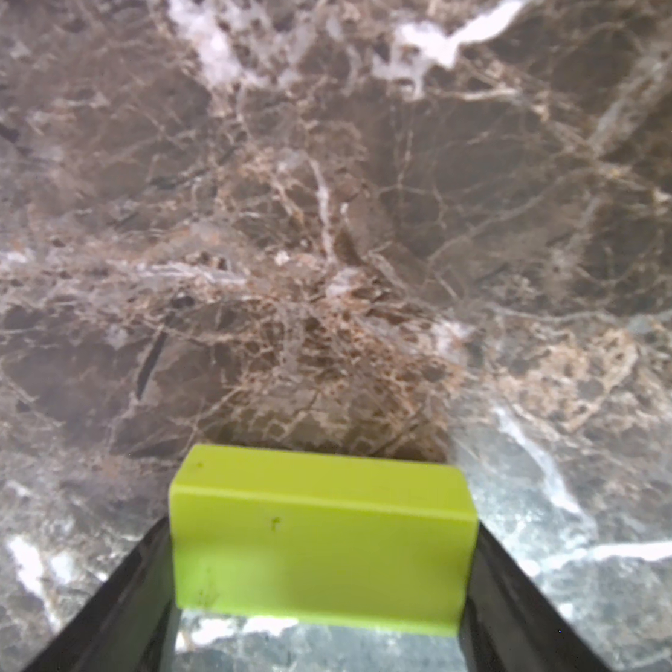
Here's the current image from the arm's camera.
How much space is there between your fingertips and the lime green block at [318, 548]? 0.016 m
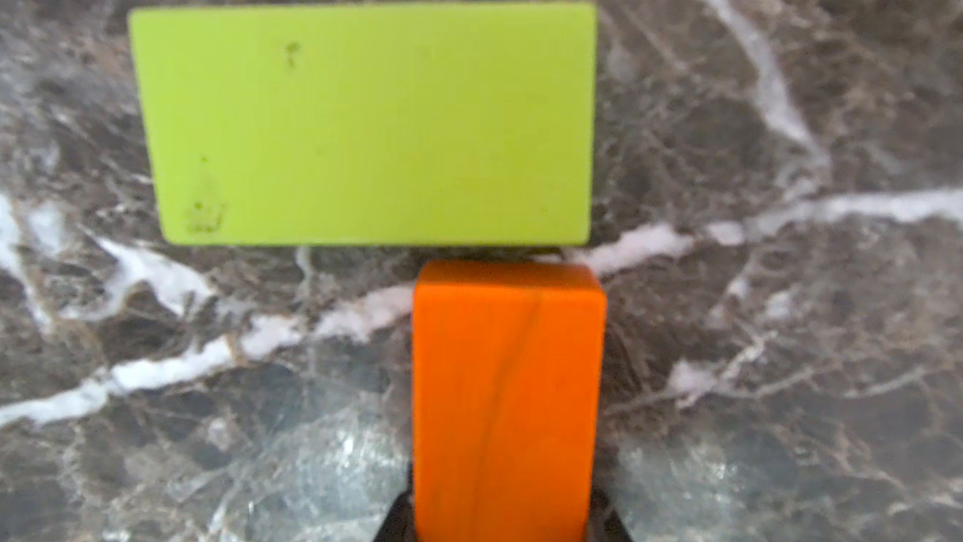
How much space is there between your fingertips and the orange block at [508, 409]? 0.034 m
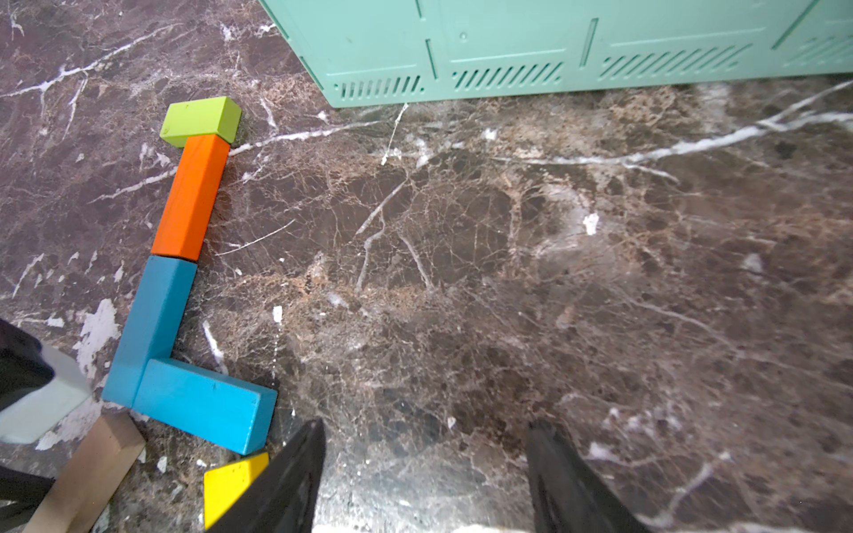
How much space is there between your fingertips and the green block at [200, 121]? 0.268 m
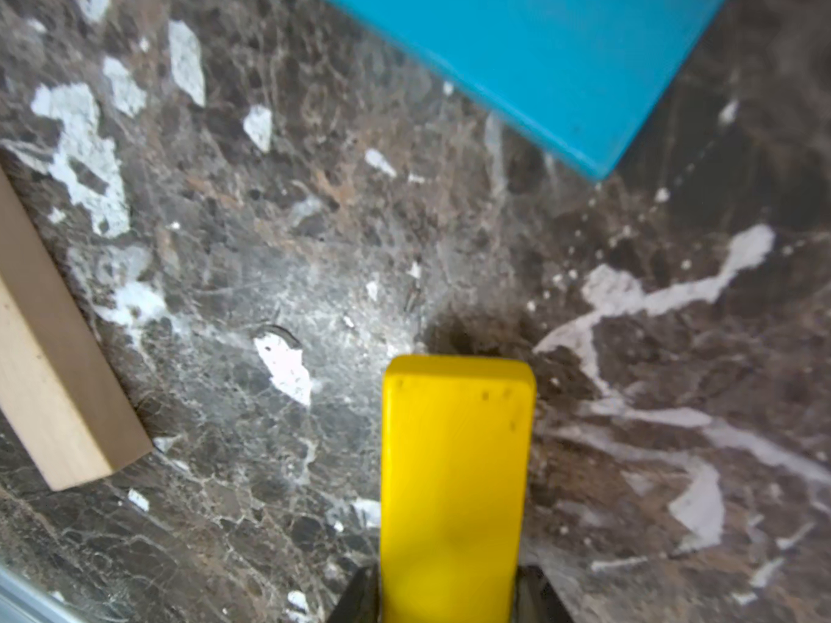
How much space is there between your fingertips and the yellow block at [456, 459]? 0.036 m
